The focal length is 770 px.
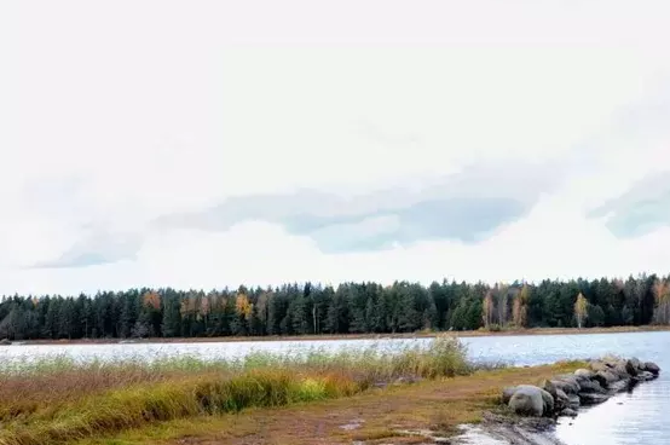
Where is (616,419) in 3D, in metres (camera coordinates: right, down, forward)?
(8.30, 5.84, 21.81)

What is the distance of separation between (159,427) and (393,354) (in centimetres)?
1678

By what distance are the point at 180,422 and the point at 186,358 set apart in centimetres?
948

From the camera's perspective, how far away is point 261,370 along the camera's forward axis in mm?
24315

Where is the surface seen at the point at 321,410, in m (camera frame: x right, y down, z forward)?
(-0.35, 5.16, 21.01)

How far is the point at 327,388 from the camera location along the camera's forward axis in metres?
24.9

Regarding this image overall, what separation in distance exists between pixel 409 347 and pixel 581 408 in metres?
11.1

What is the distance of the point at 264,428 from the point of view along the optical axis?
17.6m

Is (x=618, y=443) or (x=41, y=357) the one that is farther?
(x=41, y=357)

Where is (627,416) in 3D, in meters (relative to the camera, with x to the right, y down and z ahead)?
(8.81, 5.90, 22.26)

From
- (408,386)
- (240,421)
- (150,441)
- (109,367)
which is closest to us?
(150,441)

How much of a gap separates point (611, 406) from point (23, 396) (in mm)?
17805

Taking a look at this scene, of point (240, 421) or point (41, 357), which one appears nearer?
point (240, 421)

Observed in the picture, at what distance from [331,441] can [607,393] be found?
56.1 ft

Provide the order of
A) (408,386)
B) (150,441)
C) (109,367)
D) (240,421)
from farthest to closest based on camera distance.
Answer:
(408,386) > (109,367) > (240,421) > (150,441)

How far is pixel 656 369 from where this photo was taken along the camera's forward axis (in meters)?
39.1

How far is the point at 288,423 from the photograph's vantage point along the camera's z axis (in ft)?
60.0

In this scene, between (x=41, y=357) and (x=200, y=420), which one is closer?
(x=200, y=420)

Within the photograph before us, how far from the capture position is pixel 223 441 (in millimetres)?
15684

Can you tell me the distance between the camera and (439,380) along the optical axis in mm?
30202

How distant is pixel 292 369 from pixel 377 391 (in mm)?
3009

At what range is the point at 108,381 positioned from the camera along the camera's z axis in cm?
2067

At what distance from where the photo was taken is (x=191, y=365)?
2616 cm
